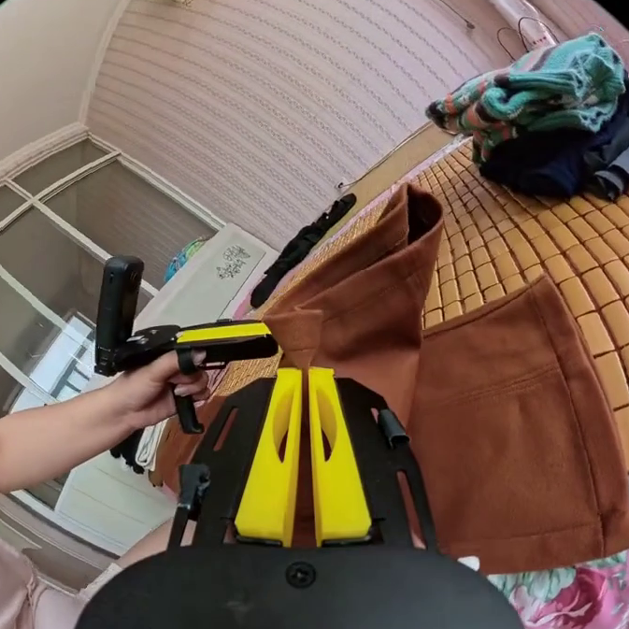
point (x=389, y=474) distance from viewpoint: 6.4 centimetres
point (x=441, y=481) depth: 15.8 centimetres
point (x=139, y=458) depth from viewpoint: 79.5 centimetres
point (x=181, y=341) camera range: 22.8 centimetres
